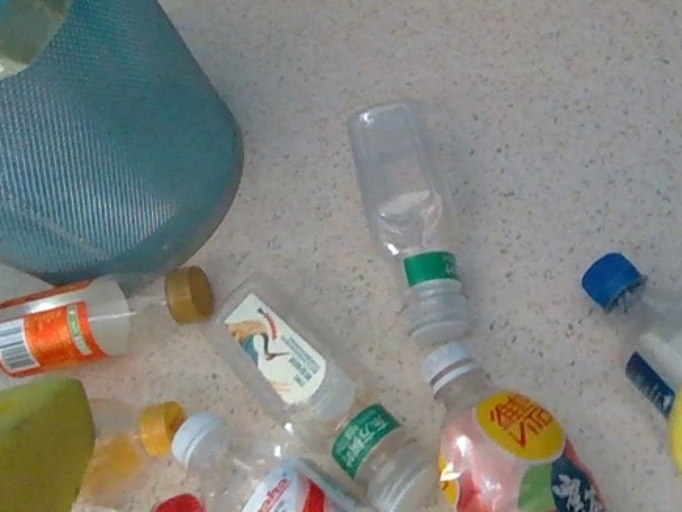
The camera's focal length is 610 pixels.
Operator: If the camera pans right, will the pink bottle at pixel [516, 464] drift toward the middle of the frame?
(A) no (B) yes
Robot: B
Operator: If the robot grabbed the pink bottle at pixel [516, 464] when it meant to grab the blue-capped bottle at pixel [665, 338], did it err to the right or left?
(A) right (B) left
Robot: B
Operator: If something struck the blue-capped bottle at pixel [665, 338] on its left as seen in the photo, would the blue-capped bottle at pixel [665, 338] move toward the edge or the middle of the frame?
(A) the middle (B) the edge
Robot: B
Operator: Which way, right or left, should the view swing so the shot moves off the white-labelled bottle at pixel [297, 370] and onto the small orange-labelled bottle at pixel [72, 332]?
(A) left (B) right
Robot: A
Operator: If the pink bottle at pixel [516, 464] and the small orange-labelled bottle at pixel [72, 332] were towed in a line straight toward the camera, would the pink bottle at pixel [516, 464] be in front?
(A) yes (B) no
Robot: A
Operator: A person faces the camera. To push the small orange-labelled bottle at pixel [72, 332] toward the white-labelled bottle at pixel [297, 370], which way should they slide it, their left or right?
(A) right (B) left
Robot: B
